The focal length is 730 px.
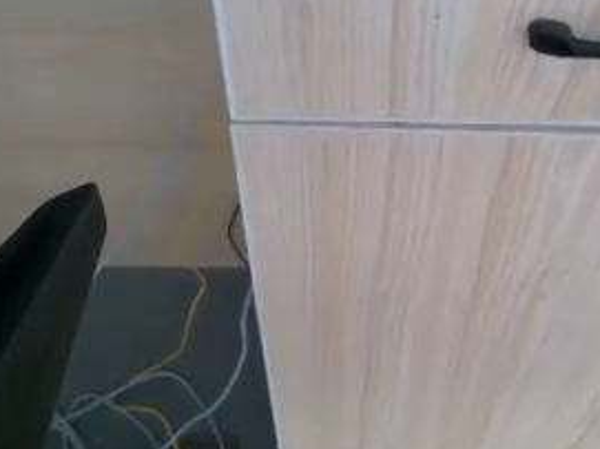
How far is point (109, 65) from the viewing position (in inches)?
43.08

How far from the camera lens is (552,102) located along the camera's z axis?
0.418 metres

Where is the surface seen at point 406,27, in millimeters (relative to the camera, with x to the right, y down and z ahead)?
(57, -105, 391)

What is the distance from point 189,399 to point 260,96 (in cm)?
98.5

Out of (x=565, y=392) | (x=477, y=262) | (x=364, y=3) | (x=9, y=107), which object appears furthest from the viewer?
(x=9, y=107)

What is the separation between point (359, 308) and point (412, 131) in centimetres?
19.0

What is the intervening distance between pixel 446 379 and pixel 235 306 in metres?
0.794

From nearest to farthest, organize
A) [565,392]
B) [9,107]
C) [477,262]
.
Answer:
[477,262] → [565,392] → [9,107]

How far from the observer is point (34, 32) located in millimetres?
1061

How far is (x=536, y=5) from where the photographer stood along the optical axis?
0.378 m

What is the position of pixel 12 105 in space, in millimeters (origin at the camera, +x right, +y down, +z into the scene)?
(-449, -187, 1171)

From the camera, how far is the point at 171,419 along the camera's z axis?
1.300 meters

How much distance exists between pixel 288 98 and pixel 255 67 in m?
0.026

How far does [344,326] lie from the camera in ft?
1.946

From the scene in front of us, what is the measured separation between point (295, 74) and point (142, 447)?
1.013m

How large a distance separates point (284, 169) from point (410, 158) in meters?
0.079

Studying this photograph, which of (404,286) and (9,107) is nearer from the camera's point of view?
(404,286)

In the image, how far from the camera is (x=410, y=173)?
450 millimetres

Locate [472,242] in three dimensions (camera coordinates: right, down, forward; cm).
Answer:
(11.8, 1.2, 49.8)

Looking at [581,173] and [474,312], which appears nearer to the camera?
[581,173]

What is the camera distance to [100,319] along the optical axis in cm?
141.8

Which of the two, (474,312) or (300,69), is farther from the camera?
(474,312)

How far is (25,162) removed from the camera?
127.0 cm
